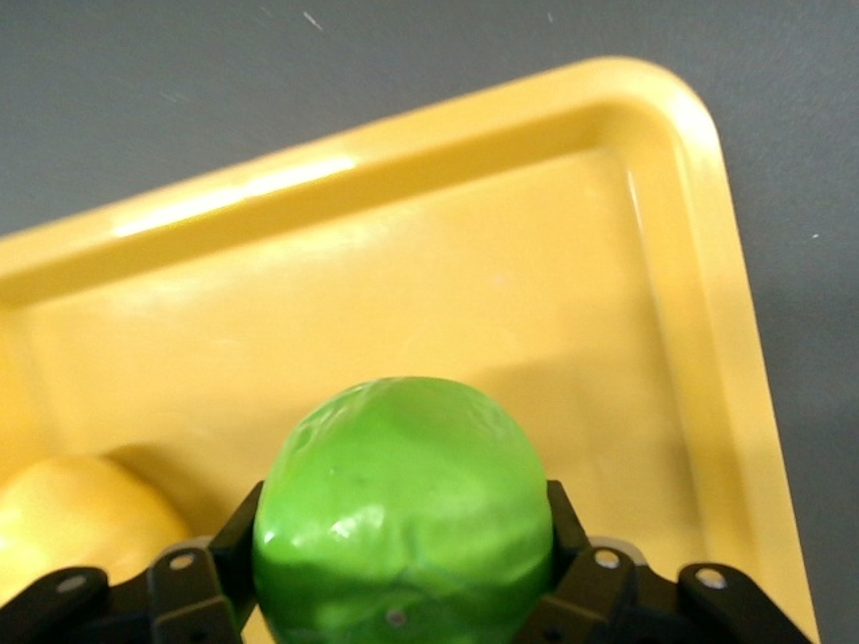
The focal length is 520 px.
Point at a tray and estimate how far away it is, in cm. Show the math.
Position in the image: (524, 240)
Edges: (29, 231), (760, 354)
Apparent span = √((760 - 29)² + (354 - 231)²) = 741 px
Actual span ≈ 27.6 cm
Depth = focal length · actual span / apparent span = 520 · 27.6 / 741 = 19.4 cm
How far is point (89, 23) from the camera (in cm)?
22.2
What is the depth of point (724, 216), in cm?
17.2
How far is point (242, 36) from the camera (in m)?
0.21
